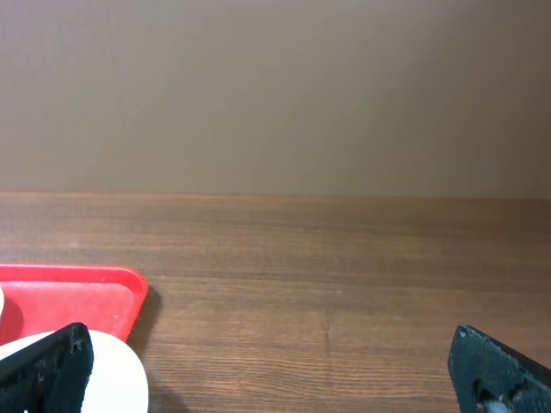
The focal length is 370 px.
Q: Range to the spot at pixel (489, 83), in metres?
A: 0.557 metres
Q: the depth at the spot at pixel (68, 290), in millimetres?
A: 386 millimetres
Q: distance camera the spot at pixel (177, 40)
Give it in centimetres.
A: 52.4 centimetres
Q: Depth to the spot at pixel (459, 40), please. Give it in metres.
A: 0.531 metres
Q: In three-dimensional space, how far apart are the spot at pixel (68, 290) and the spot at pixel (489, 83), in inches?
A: 24.7 inches
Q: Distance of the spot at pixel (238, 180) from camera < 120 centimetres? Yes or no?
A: Yes
